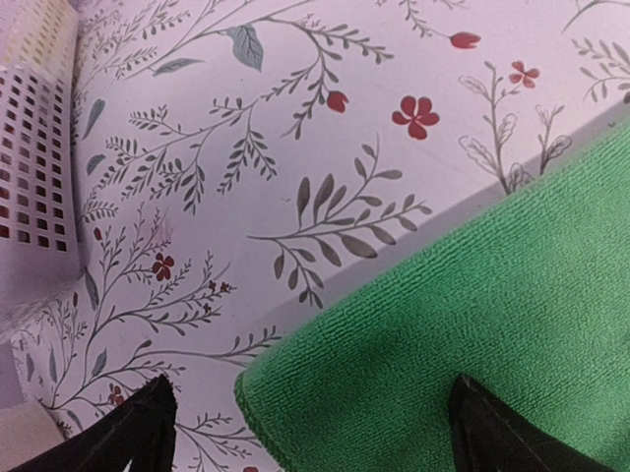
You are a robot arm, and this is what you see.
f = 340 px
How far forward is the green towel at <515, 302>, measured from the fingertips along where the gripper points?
7 millimetres

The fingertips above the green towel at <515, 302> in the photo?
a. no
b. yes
a.

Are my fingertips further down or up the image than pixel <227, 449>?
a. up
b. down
a.

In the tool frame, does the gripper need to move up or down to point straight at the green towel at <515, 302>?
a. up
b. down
a.

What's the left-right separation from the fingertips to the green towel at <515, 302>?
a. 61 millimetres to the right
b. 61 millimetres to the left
a.

